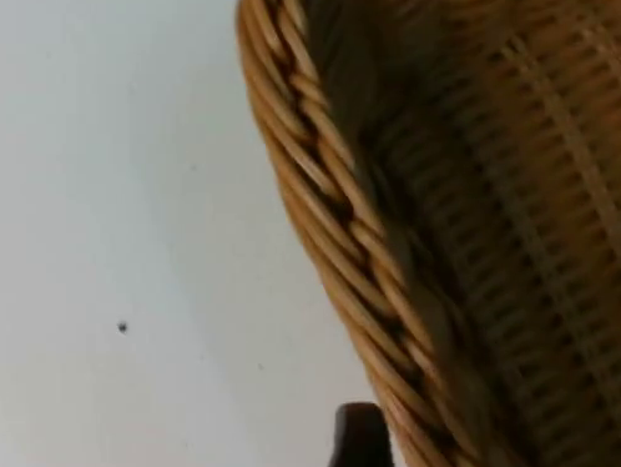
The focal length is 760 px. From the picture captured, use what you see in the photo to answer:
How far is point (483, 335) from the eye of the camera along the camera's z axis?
21.2cm

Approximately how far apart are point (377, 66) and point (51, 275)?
10.9 cm

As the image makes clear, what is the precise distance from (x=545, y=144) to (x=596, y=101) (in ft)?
0.065

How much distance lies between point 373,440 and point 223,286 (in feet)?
0.387

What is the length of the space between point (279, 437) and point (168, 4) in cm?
13.2

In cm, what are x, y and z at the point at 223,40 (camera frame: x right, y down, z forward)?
(-2.6, -5.8, 23.1)

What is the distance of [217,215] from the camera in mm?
221

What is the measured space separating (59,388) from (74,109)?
81mm

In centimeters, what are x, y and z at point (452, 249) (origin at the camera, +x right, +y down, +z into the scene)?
(4.0, 0.4, 21.5)

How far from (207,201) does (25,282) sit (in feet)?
0.184

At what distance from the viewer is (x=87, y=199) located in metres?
0.220

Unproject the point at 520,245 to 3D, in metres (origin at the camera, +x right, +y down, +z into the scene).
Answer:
(0.059, 0.003, 0.217)

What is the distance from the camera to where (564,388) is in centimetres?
21.1

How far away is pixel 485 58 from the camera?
0.225 meters

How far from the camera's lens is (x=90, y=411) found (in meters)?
0.210

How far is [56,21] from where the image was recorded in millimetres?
229

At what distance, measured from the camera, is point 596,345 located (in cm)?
21.4

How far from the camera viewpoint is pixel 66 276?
21.6 cm
